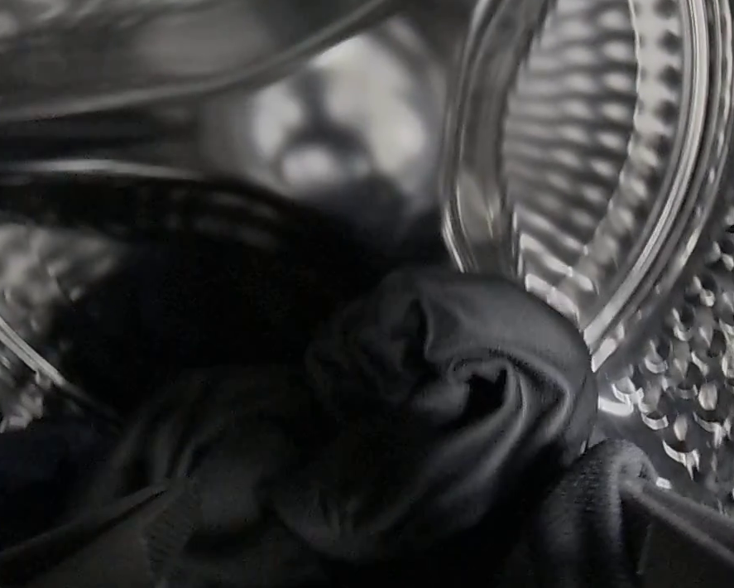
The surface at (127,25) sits 5 inches from the camera.
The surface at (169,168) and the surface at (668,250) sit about 12 inches from each other.
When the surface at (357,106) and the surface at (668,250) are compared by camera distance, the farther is the surface at (668,250).
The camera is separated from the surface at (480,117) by 7 inches.
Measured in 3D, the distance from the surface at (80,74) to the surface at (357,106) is 5 inches.
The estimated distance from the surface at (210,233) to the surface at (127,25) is 4 inches.
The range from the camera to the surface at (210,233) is 7 inches.
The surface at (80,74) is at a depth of 6 inches.
